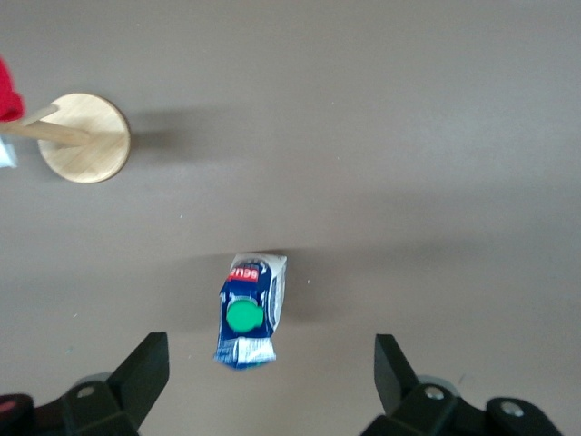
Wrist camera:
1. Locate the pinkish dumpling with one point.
Not in the image
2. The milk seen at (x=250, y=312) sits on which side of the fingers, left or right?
Left
